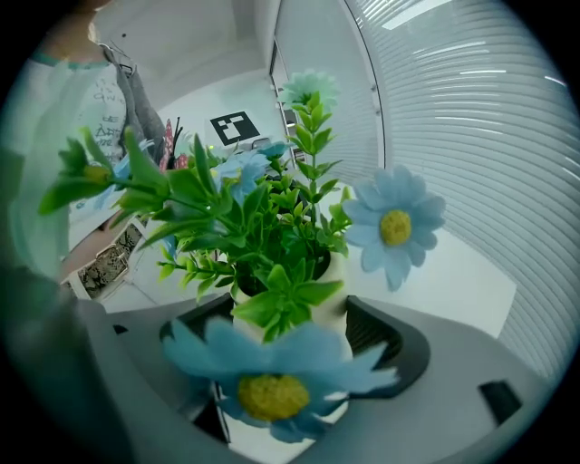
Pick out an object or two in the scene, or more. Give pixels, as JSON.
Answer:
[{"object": "pot", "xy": [334, 310]}]

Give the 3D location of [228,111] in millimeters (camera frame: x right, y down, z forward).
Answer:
(-998, -1937, 1709)

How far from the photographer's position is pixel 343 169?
2.720 ft

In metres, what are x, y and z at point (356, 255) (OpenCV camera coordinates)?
(0.141, 0.054, 0.271)

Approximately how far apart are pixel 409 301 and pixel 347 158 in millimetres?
801

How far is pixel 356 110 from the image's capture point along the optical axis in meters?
0.490

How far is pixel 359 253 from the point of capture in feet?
0.897

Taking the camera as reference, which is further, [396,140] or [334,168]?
[334,168]

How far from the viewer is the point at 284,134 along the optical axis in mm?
2042

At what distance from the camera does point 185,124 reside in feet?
5.414

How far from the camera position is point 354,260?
26.1cm

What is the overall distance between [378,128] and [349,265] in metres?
0.550

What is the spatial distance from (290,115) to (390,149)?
2.154 metres

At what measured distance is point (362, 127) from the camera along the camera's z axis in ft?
1.673

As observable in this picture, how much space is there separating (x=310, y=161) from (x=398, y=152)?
42.33 inches

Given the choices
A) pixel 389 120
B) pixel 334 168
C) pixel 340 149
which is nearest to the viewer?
pixel 389 120

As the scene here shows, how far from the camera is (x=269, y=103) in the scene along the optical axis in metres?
1.754

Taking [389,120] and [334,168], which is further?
[334,168]
